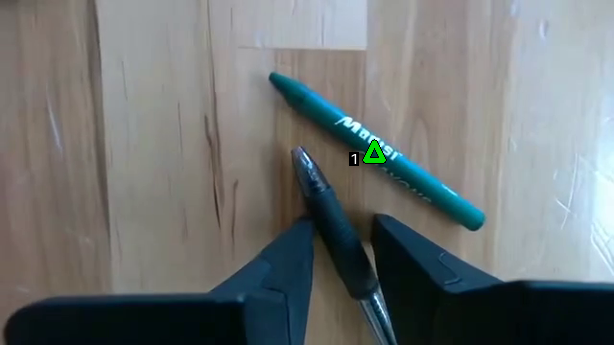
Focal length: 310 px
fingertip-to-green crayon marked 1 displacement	Right by 0.8 cm, then up by 3.0 cm, then back by 0.8 cm.
